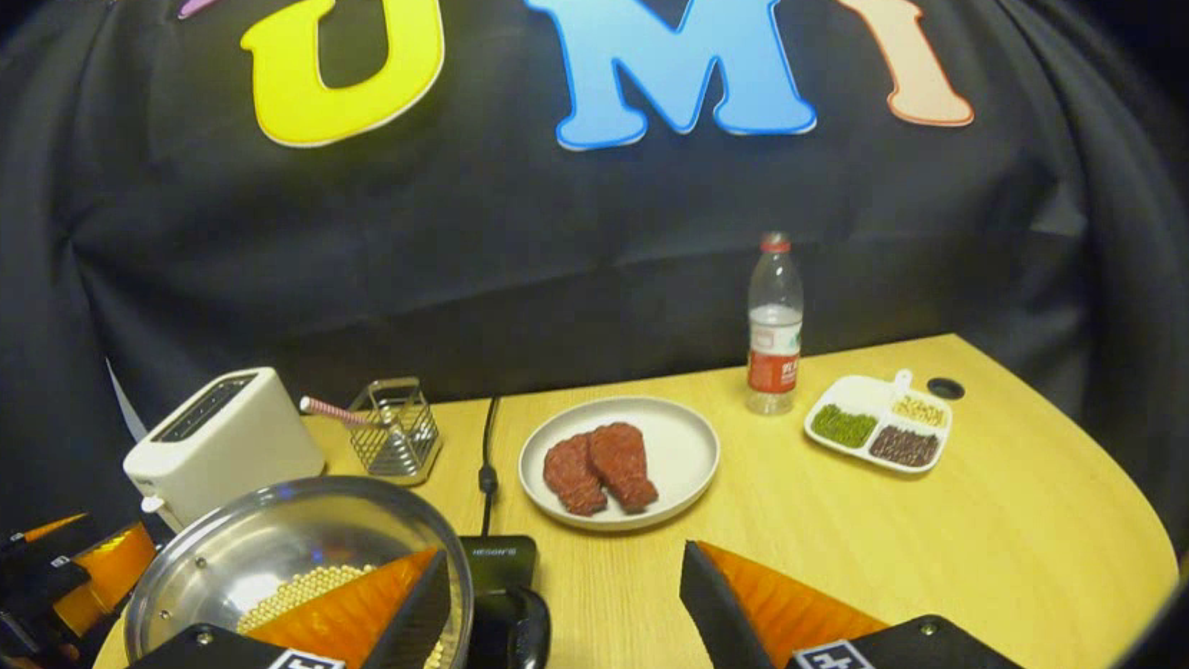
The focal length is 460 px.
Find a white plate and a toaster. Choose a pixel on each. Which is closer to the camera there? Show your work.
White plate: pixel (675, 430), depth ≈ 49.5 cm
Toaster: pixel (229, 444), depth ≈ 34.9 cm
Compare the depths: 34.9 < 49.5
Closer: toaster
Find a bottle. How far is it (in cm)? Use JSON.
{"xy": [777, 294], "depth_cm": 44.1}
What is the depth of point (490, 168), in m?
0.521
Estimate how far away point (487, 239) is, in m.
0.563
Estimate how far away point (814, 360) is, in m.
0.593
